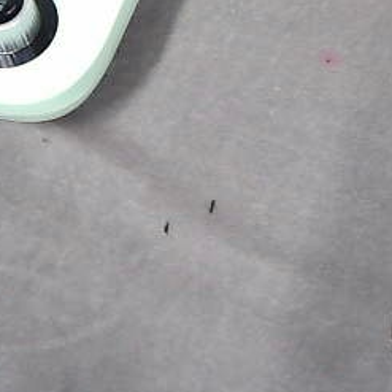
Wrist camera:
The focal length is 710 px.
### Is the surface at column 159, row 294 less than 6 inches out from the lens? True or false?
False

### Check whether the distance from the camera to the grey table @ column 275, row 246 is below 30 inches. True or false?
True

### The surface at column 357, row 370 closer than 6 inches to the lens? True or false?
False

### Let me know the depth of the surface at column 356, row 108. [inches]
16

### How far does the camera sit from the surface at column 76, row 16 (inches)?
14

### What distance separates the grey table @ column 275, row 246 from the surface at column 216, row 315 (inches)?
2

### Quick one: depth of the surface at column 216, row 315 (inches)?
14

